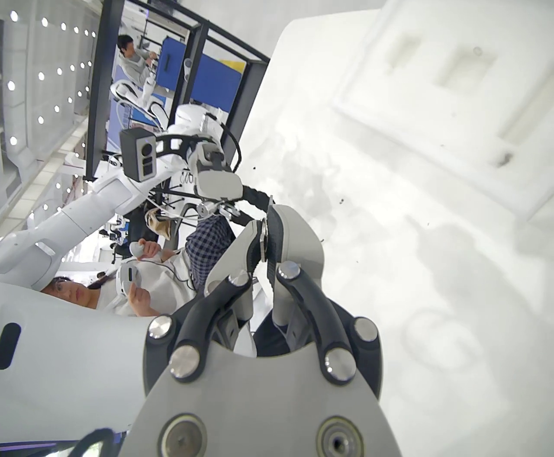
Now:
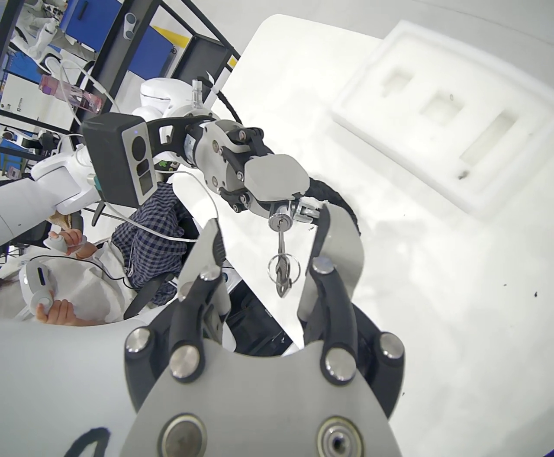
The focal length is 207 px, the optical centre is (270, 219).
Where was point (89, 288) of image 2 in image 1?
[163, 286]
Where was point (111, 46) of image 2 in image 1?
[182, 88]
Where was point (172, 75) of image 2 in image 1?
[232, 102]
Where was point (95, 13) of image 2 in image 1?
[175, 63]
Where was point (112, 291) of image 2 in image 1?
[179, 291]
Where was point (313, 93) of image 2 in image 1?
[323, 91]
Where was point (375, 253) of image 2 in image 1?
[389, 273]
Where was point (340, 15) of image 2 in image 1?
out of view
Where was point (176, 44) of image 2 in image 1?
hidden
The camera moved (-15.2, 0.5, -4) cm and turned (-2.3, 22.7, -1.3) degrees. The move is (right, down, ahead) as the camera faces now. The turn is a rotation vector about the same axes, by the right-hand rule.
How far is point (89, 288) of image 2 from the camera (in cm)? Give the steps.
Same point in image 1: (163, 286)
Lens distortion: too large to triangulate
Estimated depth ~ 68.5 cm
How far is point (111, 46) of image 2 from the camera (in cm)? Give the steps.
Same point in image 1: (182, 88)
Lens distortion: too large to triangulate
Estimated depth ~ 82.7 cm
